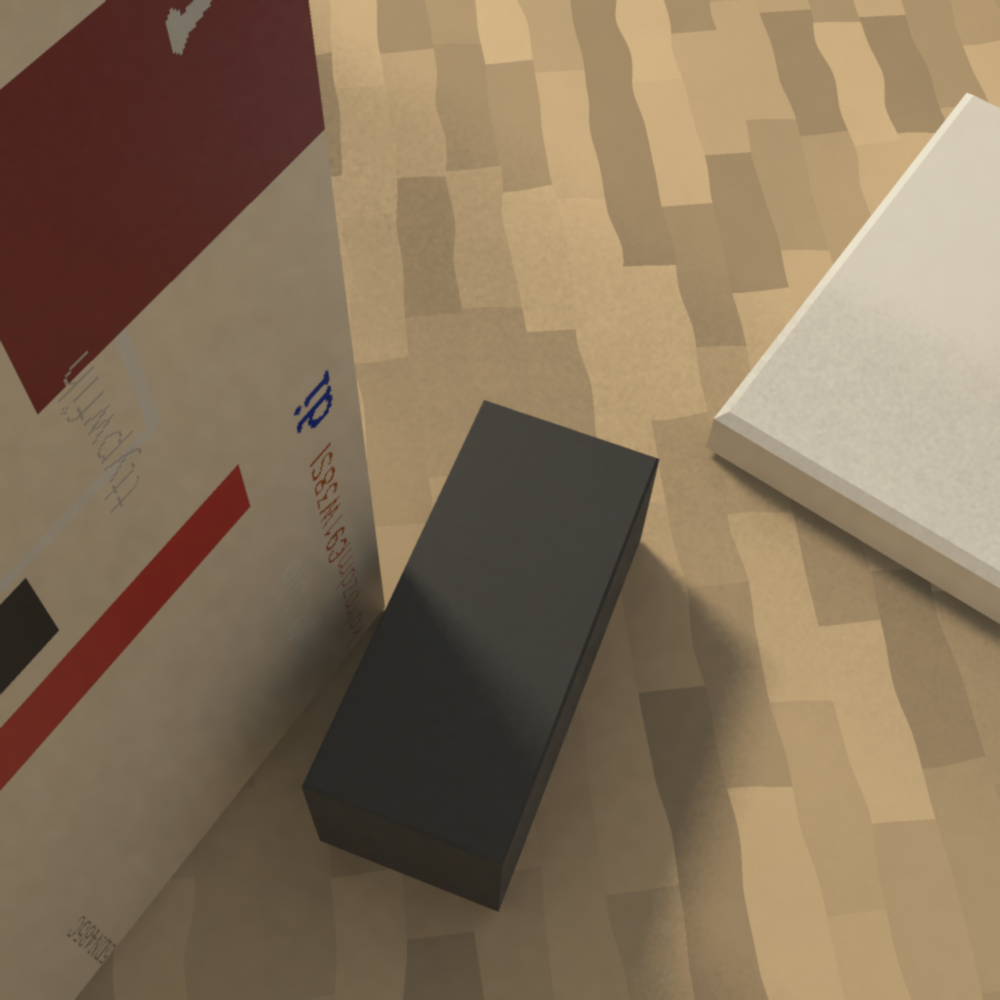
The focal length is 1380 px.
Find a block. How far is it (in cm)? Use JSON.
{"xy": [482, 655], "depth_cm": 23.1}
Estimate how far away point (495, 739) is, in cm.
22.4
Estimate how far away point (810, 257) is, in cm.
31.5
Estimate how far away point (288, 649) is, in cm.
23.5
